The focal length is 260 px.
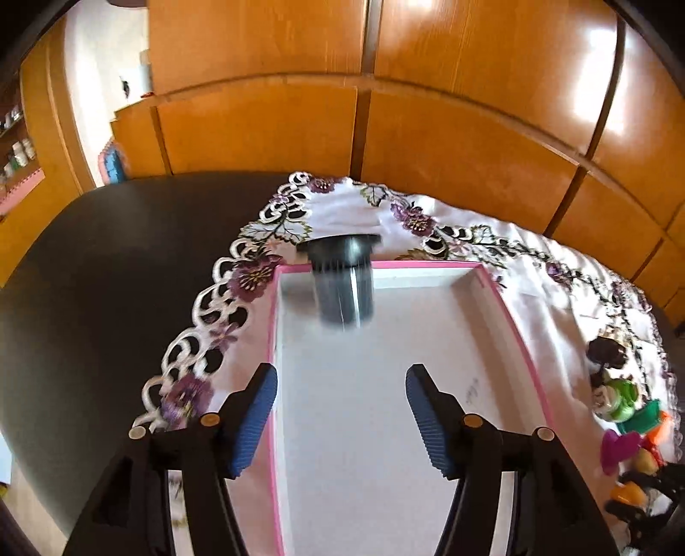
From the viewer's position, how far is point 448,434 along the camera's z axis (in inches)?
2.71

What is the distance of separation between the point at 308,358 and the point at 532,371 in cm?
17.3

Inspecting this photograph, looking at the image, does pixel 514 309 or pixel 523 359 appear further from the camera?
pixel 514 309

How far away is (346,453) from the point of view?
14.7 centimetres

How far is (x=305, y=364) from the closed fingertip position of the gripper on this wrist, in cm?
6.1

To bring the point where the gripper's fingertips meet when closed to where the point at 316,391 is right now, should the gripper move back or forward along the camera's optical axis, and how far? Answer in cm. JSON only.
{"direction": "forward", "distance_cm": 4.2}

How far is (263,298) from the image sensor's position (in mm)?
222

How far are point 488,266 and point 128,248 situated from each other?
45.7 centimetres

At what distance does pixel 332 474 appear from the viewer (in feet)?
0.45

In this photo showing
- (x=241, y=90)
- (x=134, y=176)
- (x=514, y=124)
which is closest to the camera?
(x=514, y=124)

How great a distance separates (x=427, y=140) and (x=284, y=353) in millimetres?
348

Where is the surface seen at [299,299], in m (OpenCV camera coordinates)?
(-0.035, 0.000, 0.219)

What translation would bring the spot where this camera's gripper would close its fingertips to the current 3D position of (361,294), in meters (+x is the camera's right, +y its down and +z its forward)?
(0.014, -0.038, 0.035)

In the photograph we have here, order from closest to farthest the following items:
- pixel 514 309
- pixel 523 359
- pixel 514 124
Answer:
pixel 523 359 < pixel 514 309 < pixel 514 124

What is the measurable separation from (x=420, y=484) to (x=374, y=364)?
0.09 m

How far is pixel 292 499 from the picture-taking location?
125mm

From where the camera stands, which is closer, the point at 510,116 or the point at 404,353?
the point at 404,353

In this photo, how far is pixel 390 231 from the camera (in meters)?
0.28

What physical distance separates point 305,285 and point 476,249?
0.21 m

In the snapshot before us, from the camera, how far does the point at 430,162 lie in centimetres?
34.8

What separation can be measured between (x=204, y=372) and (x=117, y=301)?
6.10 inches

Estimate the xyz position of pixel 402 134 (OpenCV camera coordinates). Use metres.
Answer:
(0.091, -0.241, 0.323)

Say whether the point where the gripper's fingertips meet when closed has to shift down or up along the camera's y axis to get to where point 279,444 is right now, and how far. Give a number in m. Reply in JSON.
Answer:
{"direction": "down", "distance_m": 0.057}

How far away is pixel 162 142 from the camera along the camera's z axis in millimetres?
360

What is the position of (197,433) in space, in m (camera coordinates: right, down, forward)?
(-0.044, 0.041, 0.065)

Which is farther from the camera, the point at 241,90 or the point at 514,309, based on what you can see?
the point at 241,90

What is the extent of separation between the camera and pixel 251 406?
0.269 feet
